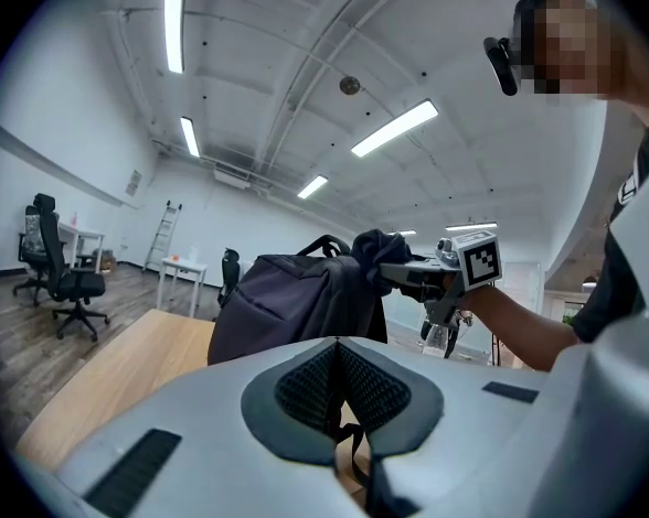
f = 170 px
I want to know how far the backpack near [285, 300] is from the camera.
About 0.24 meters.
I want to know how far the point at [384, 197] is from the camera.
About 4.52 meters.
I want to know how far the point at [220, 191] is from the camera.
About 3.92 meters.
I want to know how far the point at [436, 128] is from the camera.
About 1.93 meters.
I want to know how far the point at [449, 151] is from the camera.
About 2.26 meters.
